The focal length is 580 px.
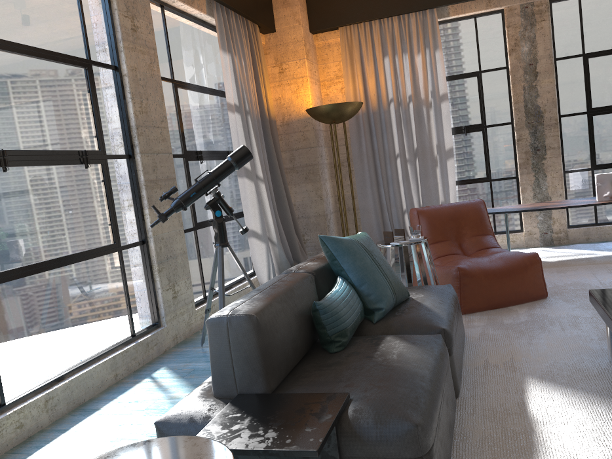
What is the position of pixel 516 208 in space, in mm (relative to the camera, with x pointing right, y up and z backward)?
(2149, 214, -5898)

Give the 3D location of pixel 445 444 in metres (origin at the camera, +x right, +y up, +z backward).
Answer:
(0.50, -0.78, -2.09)

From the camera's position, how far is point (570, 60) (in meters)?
6.36

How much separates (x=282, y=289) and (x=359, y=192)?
4.61m

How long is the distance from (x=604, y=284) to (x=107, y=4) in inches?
167

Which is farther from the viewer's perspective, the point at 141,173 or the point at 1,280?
the point at 141,173

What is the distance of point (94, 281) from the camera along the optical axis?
3689mm

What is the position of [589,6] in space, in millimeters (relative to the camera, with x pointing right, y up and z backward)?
(3058, 2411, -6244)

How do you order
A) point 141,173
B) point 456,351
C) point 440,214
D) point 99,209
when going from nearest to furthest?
point 456,351 < point 99,209 < point 141,173 < point 440,214

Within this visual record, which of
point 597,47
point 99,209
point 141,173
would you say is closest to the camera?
point 99,209

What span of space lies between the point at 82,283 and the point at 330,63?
14.8ft

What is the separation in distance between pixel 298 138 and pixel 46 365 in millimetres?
4191

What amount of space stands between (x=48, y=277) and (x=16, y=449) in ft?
3.04

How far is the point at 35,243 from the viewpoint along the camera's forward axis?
3.25m

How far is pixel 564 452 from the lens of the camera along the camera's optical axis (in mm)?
2149

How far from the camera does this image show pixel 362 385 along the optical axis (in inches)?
81.3

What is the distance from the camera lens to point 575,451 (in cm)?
215

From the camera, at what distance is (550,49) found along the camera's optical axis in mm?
6329

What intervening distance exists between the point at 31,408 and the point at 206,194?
1.64 m

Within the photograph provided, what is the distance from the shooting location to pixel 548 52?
6.33 m

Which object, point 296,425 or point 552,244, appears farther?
point 552,244

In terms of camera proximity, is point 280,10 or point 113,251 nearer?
point 113,251

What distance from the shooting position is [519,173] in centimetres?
658
